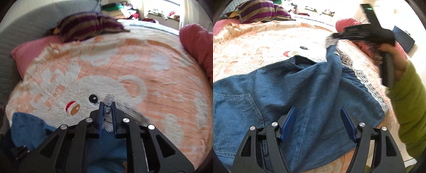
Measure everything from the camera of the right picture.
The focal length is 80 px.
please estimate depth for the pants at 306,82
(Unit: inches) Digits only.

5.2

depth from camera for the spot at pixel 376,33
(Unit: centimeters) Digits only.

10.3

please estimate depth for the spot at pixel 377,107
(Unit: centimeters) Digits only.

18.1

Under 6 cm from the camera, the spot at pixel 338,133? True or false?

False

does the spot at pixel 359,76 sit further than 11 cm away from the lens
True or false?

True

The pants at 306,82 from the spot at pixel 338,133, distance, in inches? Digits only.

4.0

